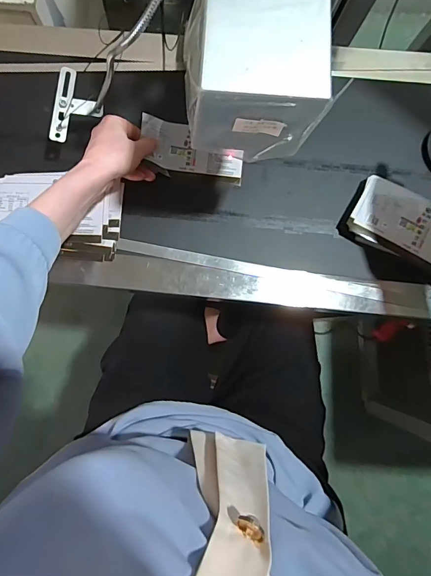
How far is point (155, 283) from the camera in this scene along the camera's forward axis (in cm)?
50.3

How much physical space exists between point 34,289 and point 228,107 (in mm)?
259

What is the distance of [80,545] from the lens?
0.26 metres

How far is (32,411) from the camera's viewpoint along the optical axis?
1.07 metres

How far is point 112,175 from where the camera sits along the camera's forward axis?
1.388 ft

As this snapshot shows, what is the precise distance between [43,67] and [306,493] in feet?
2.40

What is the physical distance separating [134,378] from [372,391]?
0.79 m

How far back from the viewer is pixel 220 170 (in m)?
0.52

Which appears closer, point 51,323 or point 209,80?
point 209,80

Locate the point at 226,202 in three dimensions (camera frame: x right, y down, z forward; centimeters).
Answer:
(1.1, -12.3, 52.1)

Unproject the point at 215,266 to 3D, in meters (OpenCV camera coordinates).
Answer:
(-0.004, -0.033, 0.509)

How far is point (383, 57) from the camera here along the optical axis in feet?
1.85

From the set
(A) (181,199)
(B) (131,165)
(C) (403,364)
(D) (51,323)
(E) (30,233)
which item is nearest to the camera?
(E) (30,233)

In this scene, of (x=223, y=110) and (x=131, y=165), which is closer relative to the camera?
(x=223, y=110)

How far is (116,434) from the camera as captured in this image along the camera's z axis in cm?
54.8

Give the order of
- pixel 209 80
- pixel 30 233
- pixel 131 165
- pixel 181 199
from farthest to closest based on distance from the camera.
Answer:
pixel 181 199, pixel 131 165, pixel 30 233, pixel 209 80

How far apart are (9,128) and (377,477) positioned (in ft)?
4.12

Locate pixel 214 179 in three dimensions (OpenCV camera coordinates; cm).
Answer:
(-0.5, -15.6, 52.0)

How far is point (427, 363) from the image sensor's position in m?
1.23

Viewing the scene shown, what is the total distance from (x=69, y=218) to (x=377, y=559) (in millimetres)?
1227

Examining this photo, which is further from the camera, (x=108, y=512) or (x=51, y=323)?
(x=51, y=323)

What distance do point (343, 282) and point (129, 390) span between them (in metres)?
0.37

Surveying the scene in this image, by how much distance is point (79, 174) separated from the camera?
1.281 ft
